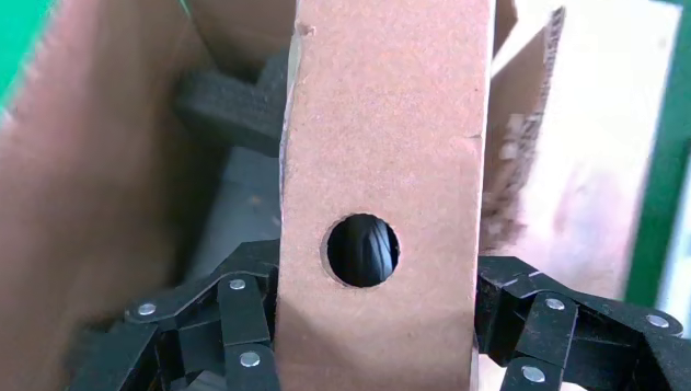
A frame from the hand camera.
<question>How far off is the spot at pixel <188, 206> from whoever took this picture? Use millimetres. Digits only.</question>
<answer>520</answer>
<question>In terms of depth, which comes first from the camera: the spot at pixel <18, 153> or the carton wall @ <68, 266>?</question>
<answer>spot at pixel <18, 153></answer>
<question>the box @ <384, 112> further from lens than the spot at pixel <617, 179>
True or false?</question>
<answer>False</answer>
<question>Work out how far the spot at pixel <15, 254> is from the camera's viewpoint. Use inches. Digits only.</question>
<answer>12.3</answer>
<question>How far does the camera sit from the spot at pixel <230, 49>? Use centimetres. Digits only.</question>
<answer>47.6</answer>
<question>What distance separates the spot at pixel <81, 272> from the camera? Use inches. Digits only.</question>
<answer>15.3</answer>
